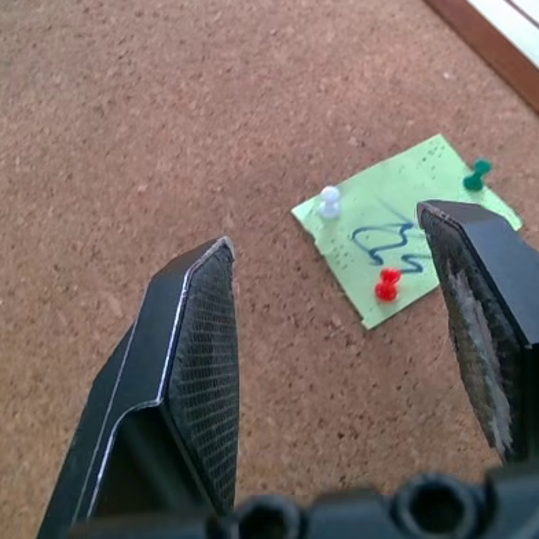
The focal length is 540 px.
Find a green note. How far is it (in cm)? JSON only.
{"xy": [406, 227], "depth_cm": 20.4}
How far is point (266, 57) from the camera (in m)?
0.24
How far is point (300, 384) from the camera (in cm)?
17.4
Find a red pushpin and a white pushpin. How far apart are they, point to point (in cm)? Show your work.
Red pushpin: pixel (387, 289), depth ~ 18.9 cm
White pushpin: pixel (330, 201), depth ~ 20.3 cm
Offset across the image ~ 3.6 cm
Depth offset = 20.3 - 18.9 = 1.4 cm
Total distance = sqrt(offset across the image**2 + depth offset**2) = sqrt(3.6**2 + 1.4**2) = 3.9 cm
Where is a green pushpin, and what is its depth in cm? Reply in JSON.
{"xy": [477, 175], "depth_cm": 21.3}
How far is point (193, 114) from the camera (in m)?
0.22
